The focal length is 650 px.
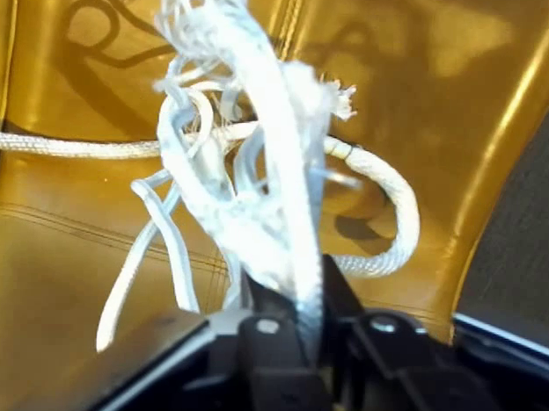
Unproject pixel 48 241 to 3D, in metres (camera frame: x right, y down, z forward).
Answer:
(-0.188, 0.030, 0.518)

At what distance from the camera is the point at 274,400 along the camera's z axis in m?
0.097

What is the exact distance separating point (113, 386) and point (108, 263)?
0.436 metres

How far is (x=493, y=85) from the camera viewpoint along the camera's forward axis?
0.546 m

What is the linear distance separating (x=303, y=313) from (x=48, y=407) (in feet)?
0.218

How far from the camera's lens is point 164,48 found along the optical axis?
51.9 centimetres

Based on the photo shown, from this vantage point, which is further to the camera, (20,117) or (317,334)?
(20,117)

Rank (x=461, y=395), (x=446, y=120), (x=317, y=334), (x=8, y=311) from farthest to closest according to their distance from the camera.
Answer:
1. (x=446, y=120)
2. (x=8, y=311)
3. (x=317, y=334)
4. (x=461, y=395)

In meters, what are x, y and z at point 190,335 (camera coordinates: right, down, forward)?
(-0.016, 0.025, 0.124)

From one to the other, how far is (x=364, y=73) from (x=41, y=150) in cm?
27.3

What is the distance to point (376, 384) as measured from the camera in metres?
0.119

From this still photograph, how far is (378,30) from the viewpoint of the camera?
0.530 meters

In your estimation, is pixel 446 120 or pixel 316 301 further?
pixel 446 120

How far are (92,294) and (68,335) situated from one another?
4.8 cm

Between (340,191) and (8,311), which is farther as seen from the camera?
(340,191)

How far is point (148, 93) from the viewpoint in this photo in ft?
1.737

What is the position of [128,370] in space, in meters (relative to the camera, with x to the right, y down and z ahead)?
(-0.025, 0.029, 0.109)

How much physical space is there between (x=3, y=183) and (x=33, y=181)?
2.6cm

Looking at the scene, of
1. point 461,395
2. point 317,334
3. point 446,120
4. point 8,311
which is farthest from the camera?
point 446,120

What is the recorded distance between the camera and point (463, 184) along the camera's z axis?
0.575 metres

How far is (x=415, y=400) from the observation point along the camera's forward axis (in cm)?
10.1

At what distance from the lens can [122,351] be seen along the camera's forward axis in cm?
11.6

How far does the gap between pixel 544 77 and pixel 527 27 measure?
41 mm
